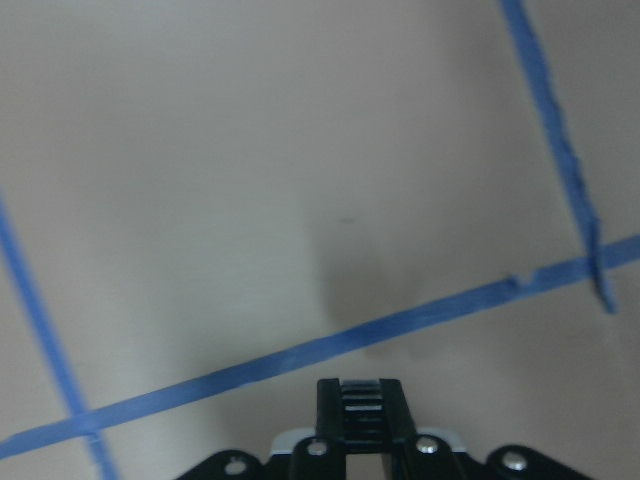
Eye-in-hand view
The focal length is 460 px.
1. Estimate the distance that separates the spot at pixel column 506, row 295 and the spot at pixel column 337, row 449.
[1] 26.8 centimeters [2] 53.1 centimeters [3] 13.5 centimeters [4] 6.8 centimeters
[3]
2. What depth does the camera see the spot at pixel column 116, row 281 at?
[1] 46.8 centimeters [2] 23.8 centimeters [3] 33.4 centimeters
[2]
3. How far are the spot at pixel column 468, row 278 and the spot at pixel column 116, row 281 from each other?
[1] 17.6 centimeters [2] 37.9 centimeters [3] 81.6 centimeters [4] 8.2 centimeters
[1]
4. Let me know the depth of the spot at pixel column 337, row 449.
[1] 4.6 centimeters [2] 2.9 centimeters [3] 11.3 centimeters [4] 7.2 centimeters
[3]
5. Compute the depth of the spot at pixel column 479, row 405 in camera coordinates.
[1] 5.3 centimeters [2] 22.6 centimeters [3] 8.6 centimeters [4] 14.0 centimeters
[2]
